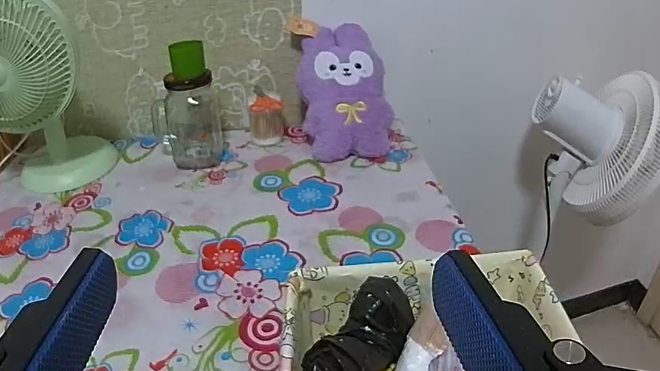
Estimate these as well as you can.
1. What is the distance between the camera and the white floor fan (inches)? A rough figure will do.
25
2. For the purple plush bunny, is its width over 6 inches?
no
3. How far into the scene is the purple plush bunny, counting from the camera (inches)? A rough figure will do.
26
